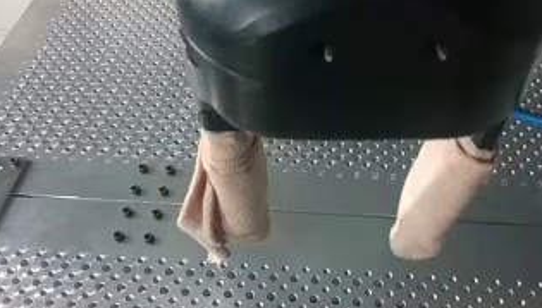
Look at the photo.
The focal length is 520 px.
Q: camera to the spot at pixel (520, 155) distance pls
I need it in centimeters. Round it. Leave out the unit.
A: 58
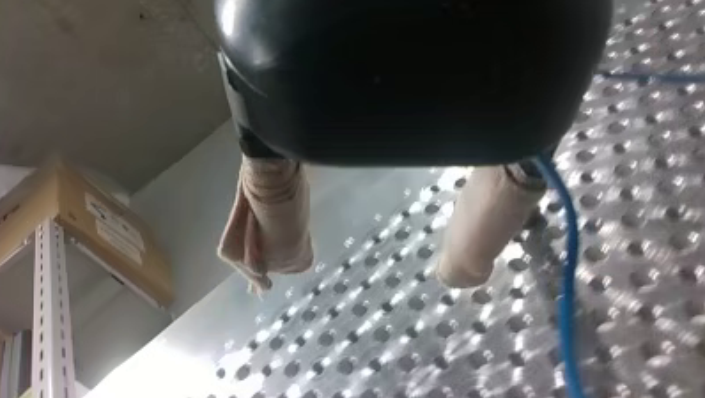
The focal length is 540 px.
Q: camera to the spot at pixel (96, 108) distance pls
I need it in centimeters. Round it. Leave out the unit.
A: 212
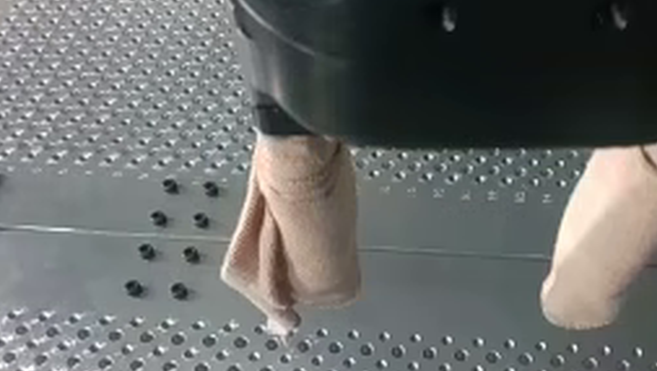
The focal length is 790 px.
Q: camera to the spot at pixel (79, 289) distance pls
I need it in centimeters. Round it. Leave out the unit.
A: 55
